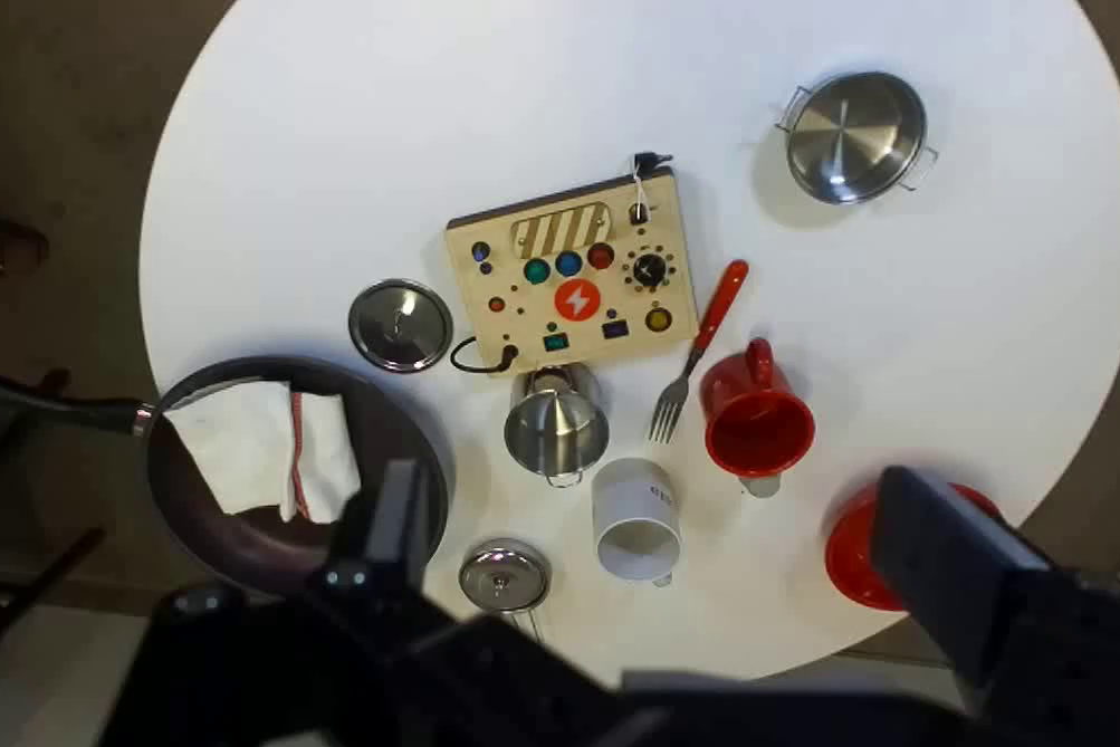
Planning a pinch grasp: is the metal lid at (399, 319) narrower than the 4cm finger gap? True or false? False.
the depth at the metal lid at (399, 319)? ~30.4in.
